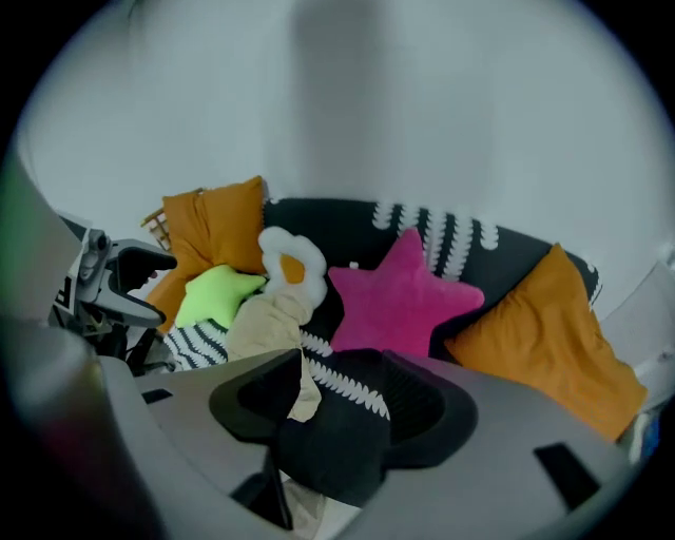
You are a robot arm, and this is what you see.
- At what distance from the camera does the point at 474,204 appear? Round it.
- 12 inches or so.
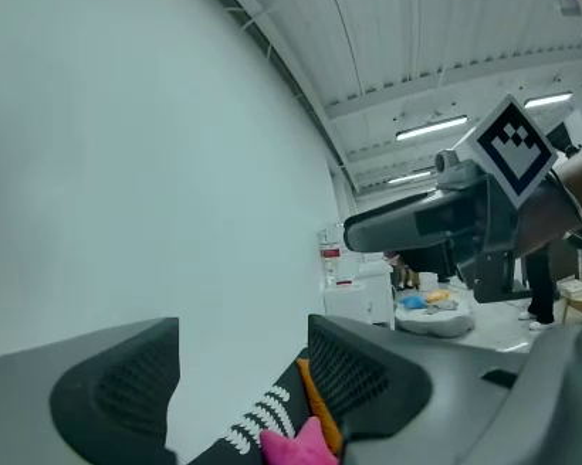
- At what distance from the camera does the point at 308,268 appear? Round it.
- 53 inches or so.
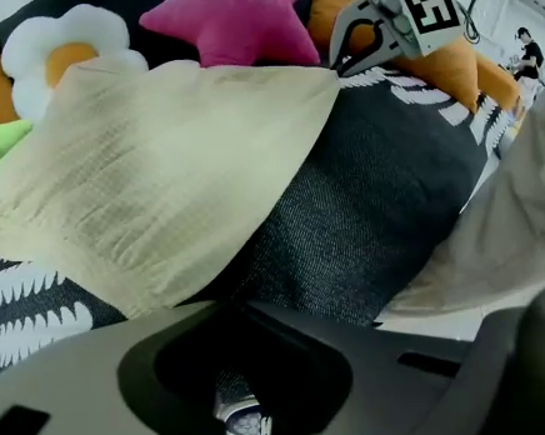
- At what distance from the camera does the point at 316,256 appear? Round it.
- 6 inches or so.
